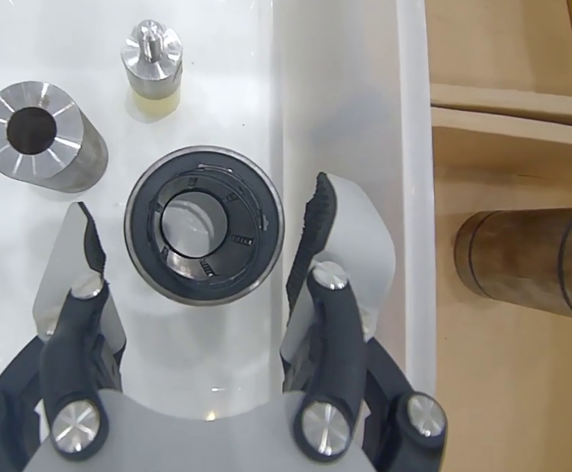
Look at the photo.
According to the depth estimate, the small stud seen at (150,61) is 11.6 cm from the camera.
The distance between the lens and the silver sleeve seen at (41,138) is 10.6 cm.
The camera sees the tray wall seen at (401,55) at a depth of 9.4 cm.
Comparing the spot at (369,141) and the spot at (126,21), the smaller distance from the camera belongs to the spot at (369,141).
